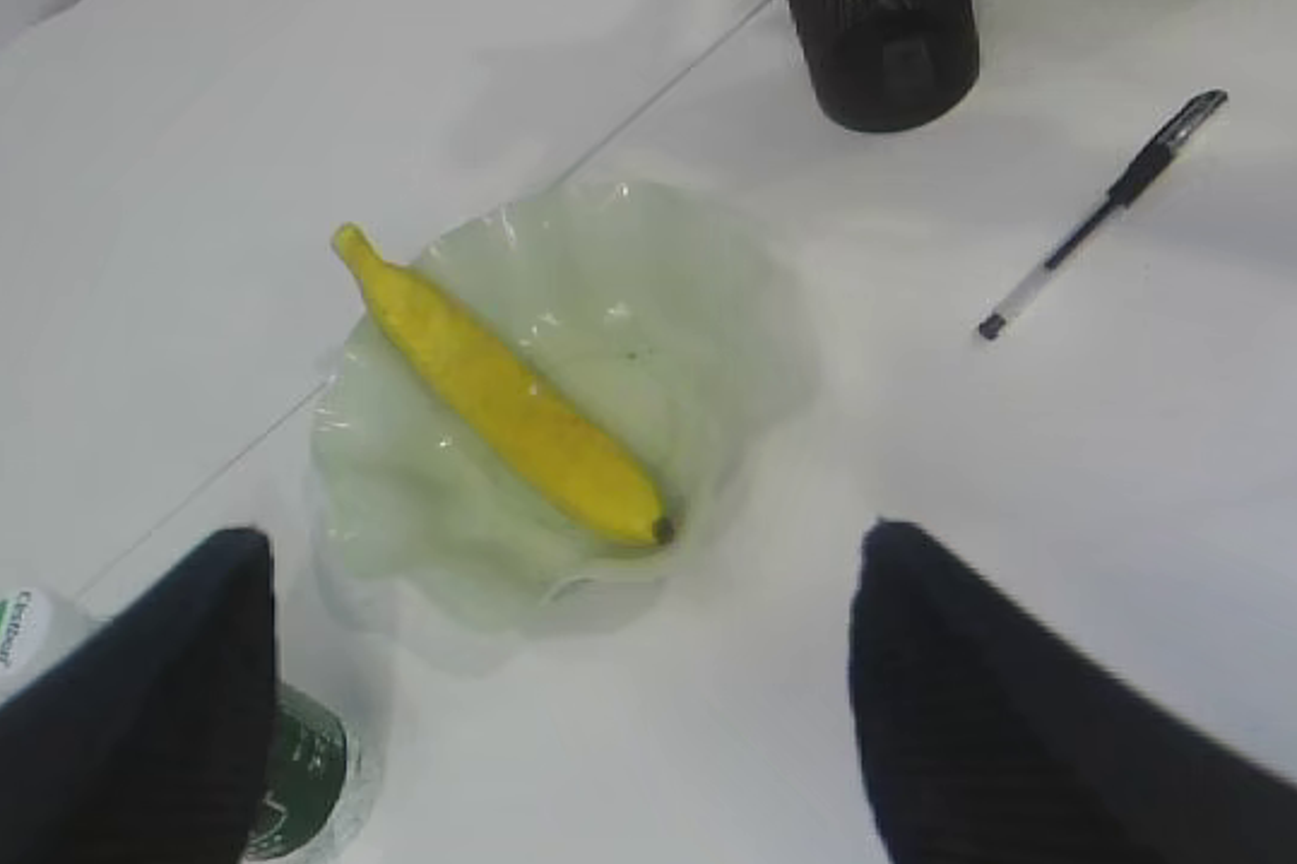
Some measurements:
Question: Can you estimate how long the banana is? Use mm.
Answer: 195

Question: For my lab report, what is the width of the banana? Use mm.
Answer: 36

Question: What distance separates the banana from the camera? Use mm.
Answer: 507

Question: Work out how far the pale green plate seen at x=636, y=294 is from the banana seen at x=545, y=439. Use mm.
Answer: 95

